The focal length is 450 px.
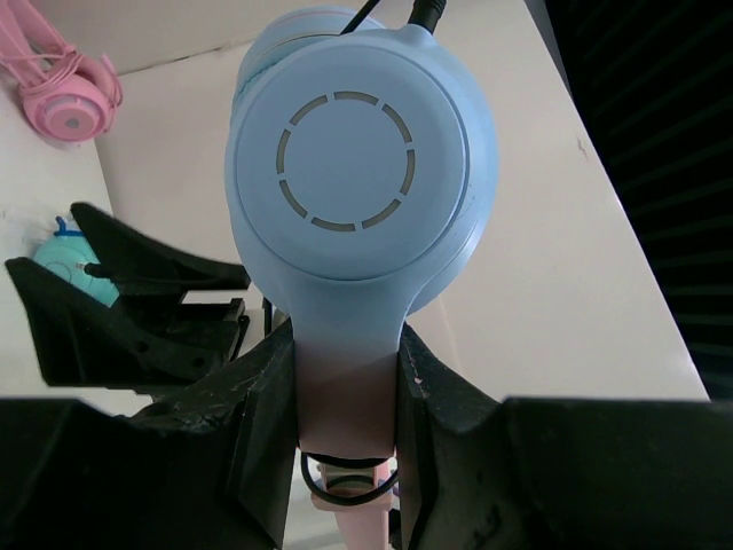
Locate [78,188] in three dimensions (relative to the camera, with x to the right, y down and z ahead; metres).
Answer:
(-0.465, -0.146, 0.719)

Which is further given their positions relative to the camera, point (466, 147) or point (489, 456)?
point (466, 147)

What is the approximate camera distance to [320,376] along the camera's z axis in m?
0.122

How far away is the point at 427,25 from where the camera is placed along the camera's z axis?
0.410 feet

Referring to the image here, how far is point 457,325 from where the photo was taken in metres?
0.843

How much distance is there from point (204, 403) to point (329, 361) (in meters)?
0.046

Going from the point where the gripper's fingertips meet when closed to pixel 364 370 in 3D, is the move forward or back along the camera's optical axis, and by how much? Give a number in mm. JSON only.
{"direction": "back", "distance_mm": 29}

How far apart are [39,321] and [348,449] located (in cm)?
21.9

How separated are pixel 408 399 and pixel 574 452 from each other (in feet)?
0.217

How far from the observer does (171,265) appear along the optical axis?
311mm

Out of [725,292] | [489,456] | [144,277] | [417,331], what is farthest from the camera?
[725,292]

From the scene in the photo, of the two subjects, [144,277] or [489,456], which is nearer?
[489,456]

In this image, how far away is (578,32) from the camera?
2.161m

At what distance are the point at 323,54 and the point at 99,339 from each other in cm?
22.7

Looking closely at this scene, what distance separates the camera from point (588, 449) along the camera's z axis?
0.031 meters

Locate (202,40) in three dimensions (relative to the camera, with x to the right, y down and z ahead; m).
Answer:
(-0.306, -0.444, 0.830)

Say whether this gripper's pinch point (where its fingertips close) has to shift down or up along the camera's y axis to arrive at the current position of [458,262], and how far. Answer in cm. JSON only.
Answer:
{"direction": "up", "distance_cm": 2.1}

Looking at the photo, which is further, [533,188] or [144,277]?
[533,188]

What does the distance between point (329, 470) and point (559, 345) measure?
79.8 cm

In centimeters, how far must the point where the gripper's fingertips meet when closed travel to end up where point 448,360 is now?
72.2

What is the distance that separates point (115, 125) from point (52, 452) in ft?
3.220

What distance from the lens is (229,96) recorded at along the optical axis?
85.7 cm

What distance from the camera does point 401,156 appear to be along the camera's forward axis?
108 millimetres

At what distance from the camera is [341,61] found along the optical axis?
107 mm

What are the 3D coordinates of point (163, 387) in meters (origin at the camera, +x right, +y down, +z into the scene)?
(-0.118, 0.063, 0.259)

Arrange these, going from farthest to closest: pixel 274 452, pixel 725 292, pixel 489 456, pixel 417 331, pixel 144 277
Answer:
1. pixel 725 292
2. pixel 417 331
3. pixel 144 277
4. pixel 274 452
5. pixel 489 456

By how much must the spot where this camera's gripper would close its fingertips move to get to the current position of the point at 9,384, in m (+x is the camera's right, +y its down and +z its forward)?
(-0.372, 0.095, 0.321)
